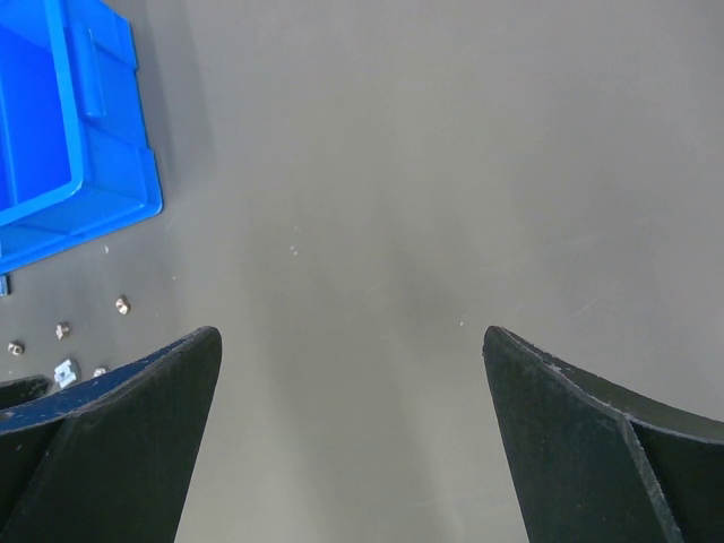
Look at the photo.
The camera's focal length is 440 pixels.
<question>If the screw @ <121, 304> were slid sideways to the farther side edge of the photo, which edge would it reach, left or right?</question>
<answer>Right</answer>
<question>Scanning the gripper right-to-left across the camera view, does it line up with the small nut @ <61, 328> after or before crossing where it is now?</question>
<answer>After</answer>
